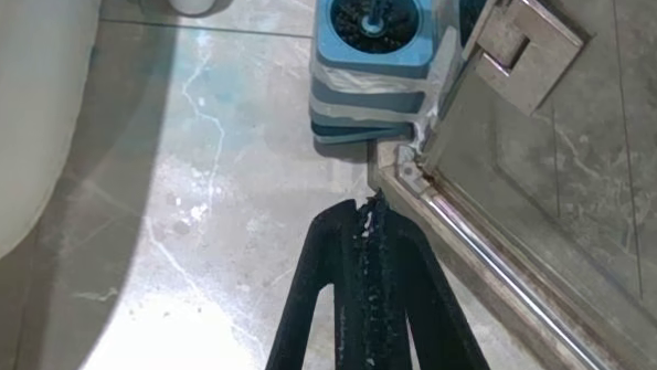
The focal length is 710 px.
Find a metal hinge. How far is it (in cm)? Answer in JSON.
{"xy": [523, 43], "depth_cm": 45.9}
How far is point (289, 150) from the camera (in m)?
0.769
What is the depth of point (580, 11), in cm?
41.4
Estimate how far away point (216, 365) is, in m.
0.690
